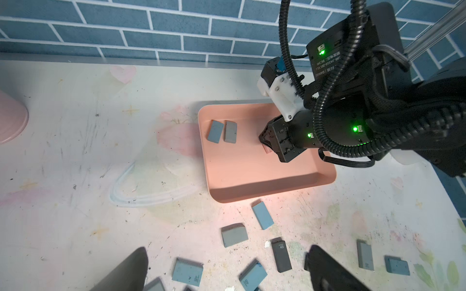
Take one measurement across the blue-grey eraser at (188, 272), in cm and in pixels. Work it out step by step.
True size: about 4.4 cm
Endpoints: (174, 269), (201, 276)
Apparent size = sqrt((201 - 174)^2 + (276 - 269)^2) = 28 px
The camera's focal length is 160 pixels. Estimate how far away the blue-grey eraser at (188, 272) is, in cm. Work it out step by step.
Distance = focal length * true size / apparent size = 160 * 4.4 / 28 = 25.1 cm
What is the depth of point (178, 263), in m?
0.262
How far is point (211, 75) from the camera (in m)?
0.412
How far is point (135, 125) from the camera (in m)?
0.330
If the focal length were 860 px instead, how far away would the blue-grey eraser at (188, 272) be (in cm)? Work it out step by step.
Distance = focal length * true size / apparent size = 860 * 4.4 / 28 = 135.1 cm
